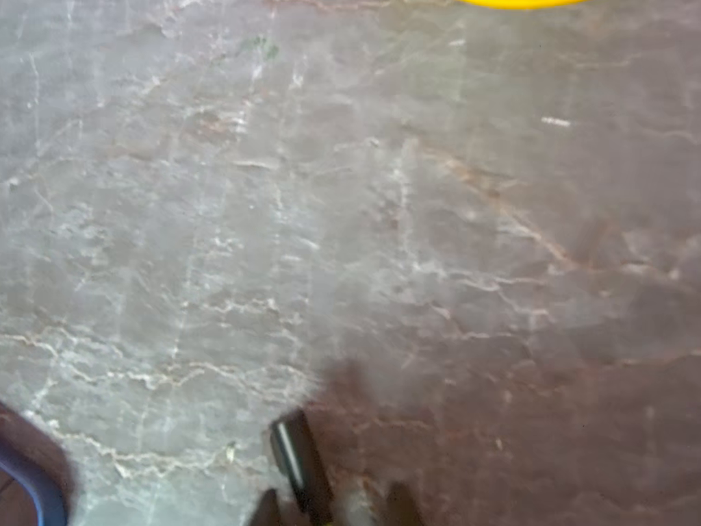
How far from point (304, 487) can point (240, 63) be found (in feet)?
0.345

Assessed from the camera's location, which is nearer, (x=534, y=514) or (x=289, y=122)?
(x=534, y=514)

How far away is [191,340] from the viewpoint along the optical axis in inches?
4.47

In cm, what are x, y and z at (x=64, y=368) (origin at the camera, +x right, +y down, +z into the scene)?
(-7.4, 2.5, 11.5)

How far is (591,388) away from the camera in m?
0.101

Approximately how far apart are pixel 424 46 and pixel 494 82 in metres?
0.021

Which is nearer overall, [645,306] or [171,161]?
[645,306]

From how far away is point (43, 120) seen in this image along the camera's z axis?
0.441 feet

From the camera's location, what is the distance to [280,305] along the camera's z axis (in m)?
0.113

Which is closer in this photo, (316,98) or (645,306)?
(645,306)

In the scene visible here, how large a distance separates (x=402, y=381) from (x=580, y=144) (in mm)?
68

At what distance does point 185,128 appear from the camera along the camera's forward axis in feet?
0.419

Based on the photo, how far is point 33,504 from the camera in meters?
0.100

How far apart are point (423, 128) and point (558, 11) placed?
1.80 inches

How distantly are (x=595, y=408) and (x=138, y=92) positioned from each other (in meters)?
0.141

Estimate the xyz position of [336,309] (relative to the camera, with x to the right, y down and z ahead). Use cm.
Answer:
(-0.4, 1.0, 11.1)

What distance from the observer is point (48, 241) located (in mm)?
125

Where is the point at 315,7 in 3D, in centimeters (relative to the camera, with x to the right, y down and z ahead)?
(-1.0, -6.9, 13.2)

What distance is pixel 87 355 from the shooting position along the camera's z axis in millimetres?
115

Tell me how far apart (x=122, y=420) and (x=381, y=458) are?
6.3 centimetres

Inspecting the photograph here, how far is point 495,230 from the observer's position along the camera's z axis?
11.1 centimetres
